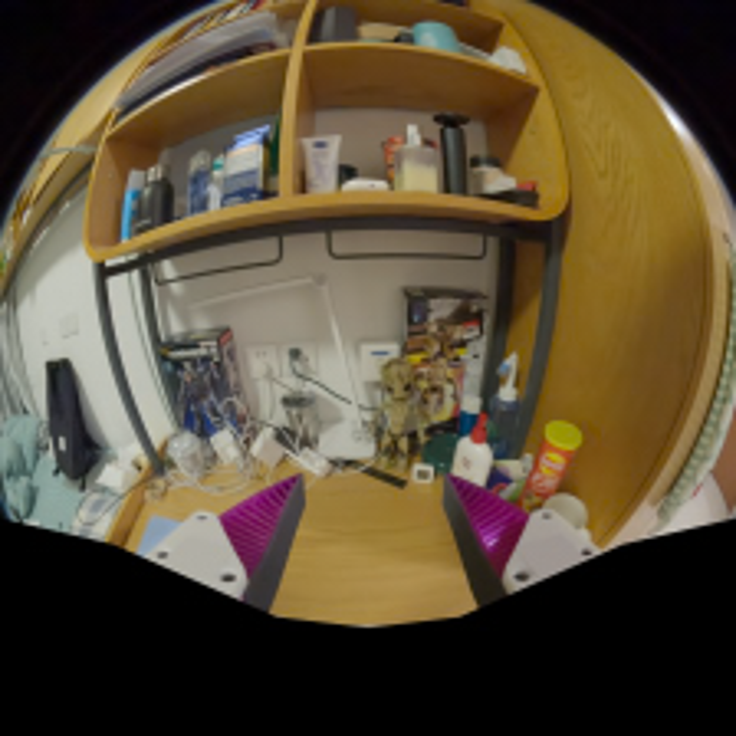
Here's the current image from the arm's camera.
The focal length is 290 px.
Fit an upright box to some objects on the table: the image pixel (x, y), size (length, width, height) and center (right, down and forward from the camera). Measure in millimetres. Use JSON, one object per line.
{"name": "white bottle with red cap", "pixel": [471, 458], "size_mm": [76, 29, 187], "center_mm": [192, 185, 490]}

